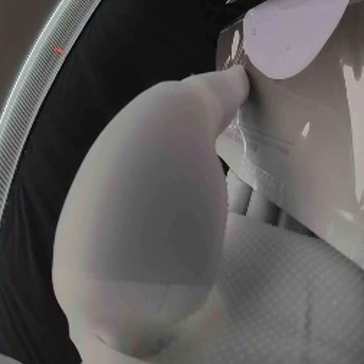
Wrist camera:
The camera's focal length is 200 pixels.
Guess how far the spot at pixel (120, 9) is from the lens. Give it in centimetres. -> about 100.6 centimetres
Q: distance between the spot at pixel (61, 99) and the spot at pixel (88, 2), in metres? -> about 0.621 metres
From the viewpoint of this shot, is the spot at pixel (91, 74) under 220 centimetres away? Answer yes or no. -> yes
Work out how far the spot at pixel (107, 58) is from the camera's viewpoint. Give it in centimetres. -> about 96.6 centimetres
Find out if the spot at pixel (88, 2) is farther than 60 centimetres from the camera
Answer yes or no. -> yes
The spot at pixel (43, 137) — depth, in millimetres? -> about 1059 millimetres
